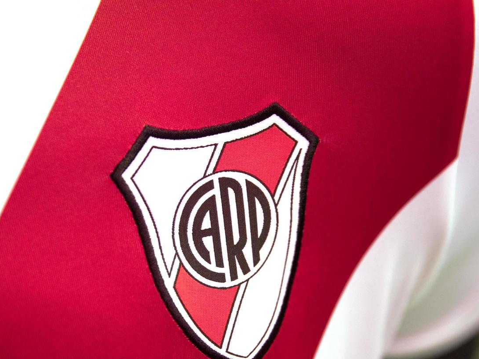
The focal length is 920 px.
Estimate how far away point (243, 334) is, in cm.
29.6
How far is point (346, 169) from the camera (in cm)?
30.5
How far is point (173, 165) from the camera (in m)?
0.285
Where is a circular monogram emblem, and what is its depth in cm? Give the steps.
Location: (224, 228)
Edges: (207, 284), (243, 172)
Span in pixels = √((243 − 207)² + (284 − 172)²) = 118 px
Real span ≈ 3.7 cm
Distance = focal length × real span / span in pixels = 920 × 3.7 / 118 = 28.8 cm
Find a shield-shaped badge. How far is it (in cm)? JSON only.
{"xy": [222, 226], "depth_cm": 29.1}
